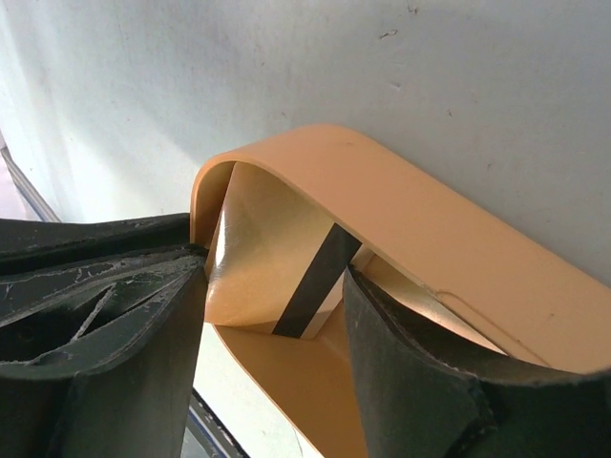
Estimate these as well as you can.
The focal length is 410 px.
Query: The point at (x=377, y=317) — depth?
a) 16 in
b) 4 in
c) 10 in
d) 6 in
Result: b
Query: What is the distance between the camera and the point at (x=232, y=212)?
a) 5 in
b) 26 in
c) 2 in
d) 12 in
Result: a
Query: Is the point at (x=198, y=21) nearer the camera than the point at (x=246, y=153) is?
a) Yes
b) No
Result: b
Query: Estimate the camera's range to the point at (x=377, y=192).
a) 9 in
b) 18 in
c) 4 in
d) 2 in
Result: c
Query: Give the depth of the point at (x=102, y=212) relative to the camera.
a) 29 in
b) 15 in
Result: b
